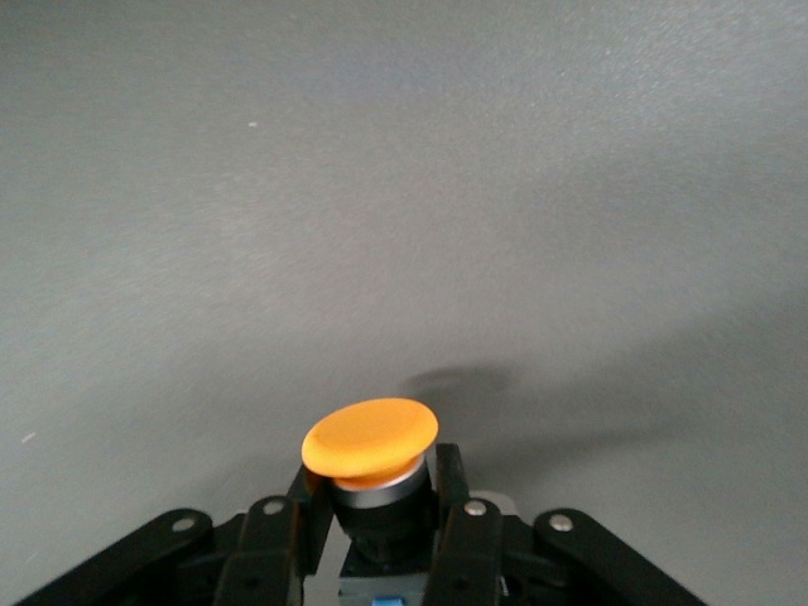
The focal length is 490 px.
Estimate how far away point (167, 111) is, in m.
0.176
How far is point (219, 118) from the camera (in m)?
0.175
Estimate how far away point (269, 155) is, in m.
0.175
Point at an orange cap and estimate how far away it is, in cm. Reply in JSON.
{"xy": [369, 442], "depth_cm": 13.2}
